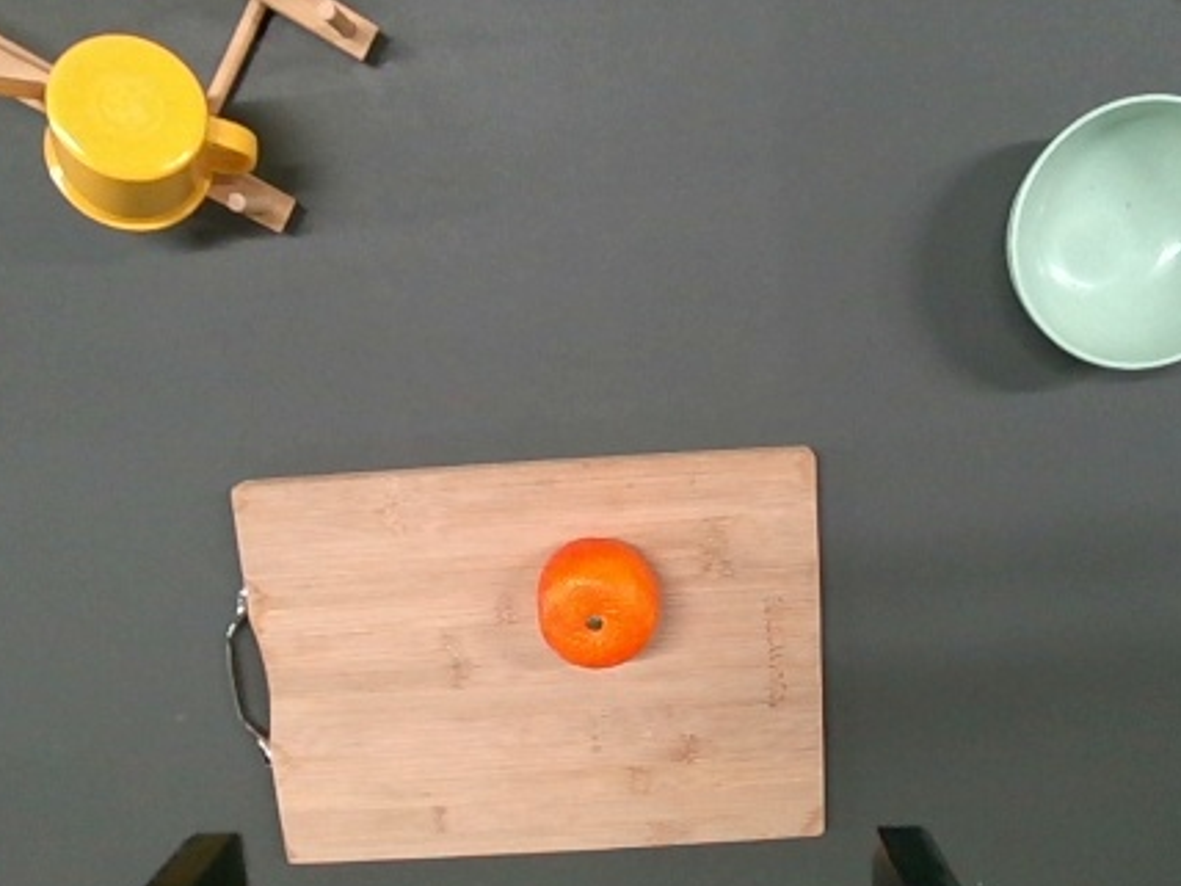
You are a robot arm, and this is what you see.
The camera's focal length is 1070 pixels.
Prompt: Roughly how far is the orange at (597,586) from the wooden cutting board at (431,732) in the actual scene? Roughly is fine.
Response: Around 16 cm, point to point.

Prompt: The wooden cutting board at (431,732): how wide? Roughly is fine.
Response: Maybe 33 cm.

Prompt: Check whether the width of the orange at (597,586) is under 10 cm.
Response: Yes.

